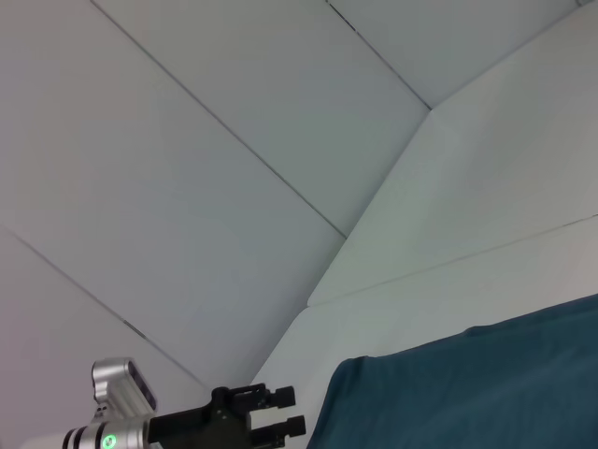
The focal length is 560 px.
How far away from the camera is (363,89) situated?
1242 millimetres

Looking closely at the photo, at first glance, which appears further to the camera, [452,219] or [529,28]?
[529,28]

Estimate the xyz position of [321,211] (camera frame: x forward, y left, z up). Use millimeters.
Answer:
(1135, -36, 30)

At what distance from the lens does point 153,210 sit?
0.993 m

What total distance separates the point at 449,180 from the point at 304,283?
0.351 metres

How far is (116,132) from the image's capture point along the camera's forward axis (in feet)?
3.245

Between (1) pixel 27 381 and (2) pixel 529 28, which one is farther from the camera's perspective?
(2) pixel 529 28

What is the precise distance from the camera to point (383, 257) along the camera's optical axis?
0.883m

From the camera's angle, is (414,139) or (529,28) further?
(414,139)

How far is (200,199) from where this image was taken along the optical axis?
103.3 centimetres

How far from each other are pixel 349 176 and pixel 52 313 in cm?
61.6

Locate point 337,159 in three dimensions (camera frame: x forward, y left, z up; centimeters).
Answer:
(117.5, -7.0, 14.0)

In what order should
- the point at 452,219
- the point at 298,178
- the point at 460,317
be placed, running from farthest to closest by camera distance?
1. the point at 298,178
2. the point at 452,219
3. the point at 460,317

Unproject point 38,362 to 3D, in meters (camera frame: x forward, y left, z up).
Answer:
(0.876, 0.406, -0.208)

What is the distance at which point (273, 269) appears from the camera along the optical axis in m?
1.067

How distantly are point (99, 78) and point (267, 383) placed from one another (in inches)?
23.38

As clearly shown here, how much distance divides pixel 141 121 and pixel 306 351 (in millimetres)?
501

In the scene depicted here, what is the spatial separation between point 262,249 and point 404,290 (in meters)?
0.390

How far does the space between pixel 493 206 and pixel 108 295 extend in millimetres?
619

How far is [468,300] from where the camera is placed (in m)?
0.595

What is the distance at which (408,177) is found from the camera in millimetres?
1085

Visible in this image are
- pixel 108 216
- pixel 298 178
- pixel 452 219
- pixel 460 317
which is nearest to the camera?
pixel 460 317

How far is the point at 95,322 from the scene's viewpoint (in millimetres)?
923
